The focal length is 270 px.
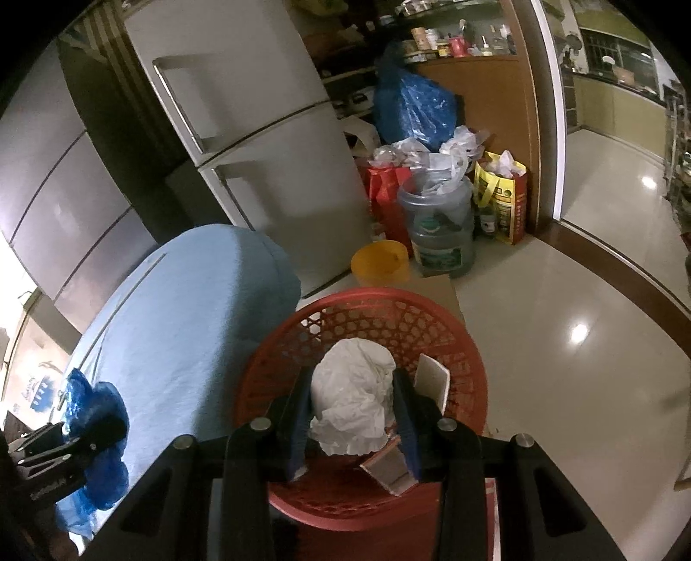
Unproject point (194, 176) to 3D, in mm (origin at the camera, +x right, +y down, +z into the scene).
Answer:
(-839, -684, 1136)

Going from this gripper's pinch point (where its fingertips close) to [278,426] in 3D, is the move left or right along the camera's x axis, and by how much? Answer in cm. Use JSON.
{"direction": "left", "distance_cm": 2.5}

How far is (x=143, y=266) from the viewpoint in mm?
597

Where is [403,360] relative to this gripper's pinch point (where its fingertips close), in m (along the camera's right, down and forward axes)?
(0.069, 0.037, 0.204)

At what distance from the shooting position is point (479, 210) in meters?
0.944

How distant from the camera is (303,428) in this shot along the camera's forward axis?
0.297 ft

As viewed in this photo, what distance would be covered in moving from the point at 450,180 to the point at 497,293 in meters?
0.439

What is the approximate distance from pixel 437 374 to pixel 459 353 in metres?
0.044

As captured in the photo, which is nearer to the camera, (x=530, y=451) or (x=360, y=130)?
(x=530, y=451)

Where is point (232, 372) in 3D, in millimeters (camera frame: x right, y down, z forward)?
(-116, 69, 239)

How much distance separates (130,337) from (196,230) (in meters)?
0.324

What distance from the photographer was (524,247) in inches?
37.42

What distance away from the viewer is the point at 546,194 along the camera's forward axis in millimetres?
846

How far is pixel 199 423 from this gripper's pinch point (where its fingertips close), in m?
0.161

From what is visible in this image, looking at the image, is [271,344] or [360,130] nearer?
[271,344]

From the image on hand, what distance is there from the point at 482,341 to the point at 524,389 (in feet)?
0.702

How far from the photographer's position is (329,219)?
1.005 meters

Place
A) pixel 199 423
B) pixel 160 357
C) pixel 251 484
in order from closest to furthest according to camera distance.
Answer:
pixel 251 484, pixel 199 423, pixel 160 357

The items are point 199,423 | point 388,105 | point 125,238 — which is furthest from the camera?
point 388,105

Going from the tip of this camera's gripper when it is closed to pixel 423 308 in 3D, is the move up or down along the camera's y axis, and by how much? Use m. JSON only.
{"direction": "up", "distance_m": 0.031}

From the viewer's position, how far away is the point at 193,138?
589mm

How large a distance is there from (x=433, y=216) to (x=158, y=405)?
852mm

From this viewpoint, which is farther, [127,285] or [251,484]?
[127,285]

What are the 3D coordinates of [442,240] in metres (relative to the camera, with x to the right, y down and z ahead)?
(0.317, -0.215, 0.856)

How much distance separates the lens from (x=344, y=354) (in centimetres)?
11.3

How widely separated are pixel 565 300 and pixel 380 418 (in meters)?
1.012

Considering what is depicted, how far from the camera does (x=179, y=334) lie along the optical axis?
28.7 cm
